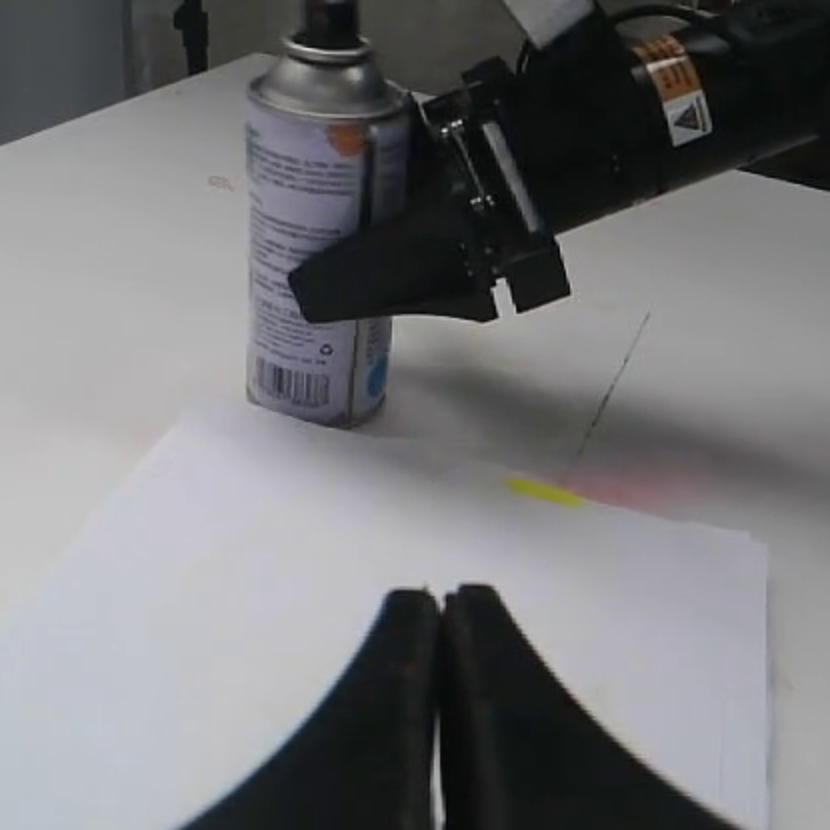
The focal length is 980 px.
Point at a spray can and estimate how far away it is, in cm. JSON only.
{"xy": [327, 119], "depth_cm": 33.1}
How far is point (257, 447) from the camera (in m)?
0.40
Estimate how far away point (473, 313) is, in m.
0.36
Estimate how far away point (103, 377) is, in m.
0.43
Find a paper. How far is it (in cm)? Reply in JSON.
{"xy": [207, 609], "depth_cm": 32.1}
